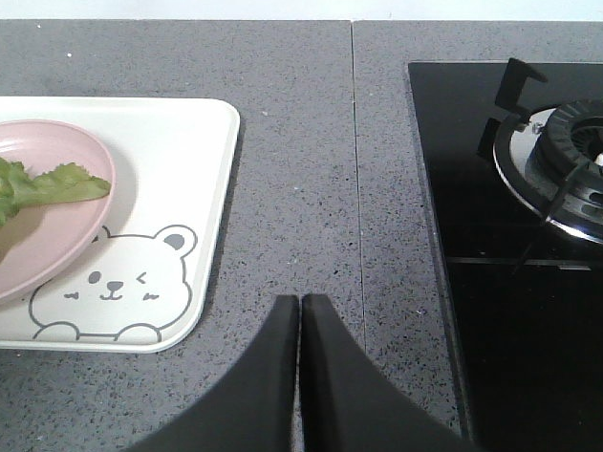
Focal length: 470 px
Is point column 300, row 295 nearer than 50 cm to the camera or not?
Yes.
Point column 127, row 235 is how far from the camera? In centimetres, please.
37.9 cm.
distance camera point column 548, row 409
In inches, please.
11.2 in.
